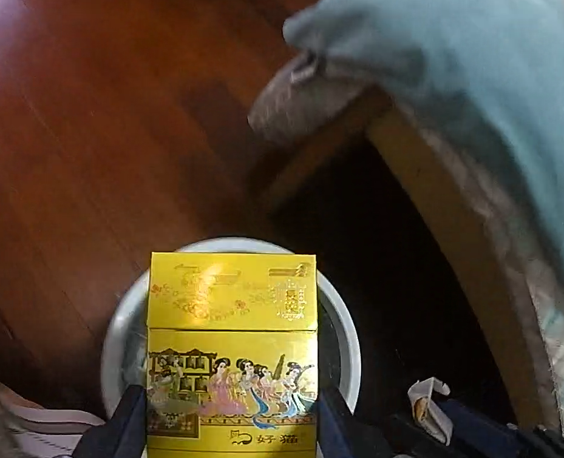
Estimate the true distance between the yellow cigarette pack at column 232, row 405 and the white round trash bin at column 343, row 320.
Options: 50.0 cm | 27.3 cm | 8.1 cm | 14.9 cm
27.3 cm
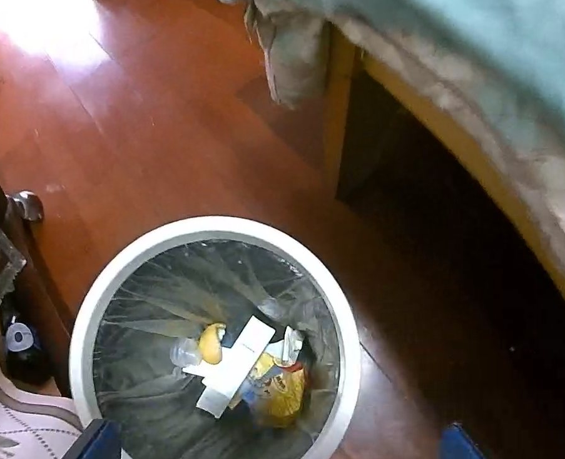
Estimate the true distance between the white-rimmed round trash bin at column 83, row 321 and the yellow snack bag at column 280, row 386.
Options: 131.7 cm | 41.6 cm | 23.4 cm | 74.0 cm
23.4 cm
